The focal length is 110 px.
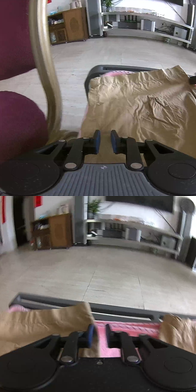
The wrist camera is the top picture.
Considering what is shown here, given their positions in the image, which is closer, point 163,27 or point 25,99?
point 25,99

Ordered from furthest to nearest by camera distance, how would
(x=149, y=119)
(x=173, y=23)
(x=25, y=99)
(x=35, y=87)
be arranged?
(x=173, y=23), (x=35, y=87), (x=25, y=99), (x=149, y=119)

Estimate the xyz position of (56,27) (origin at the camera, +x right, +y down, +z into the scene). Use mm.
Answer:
(-741, -1250, 1568)

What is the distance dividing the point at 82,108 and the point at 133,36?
1.743 metres

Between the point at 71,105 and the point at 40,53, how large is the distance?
578 millimetres

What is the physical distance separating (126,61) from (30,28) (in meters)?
1.045

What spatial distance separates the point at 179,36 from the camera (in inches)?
53.34

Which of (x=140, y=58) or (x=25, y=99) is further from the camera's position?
(x=140, y=58)

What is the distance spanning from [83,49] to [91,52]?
22.1 cm

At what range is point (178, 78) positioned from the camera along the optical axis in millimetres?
205

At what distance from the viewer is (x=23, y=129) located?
0.463 ft

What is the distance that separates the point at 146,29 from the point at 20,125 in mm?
1966

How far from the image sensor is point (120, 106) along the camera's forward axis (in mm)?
178

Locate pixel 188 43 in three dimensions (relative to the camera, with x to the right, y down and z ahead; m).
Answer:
(1.579, -1.027, 1.311)

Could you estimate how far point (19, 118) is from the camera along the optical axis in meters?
0.154

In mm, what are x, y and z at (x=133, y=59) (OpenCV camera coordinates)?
(371, -414, 1091)

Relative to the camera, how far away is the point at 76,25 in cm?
151.8

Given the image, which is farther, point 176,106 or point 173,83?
point 173,83

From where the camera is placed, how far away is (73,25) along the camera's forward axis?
59.66 inches

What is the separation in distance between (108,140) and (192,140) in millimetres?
133

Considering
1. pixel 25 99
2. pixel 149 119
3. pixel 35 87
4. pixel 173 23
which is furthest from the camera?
pixel 173 23

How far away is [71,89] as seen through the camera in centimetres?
83.2

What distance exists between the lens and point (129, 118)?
0.160m
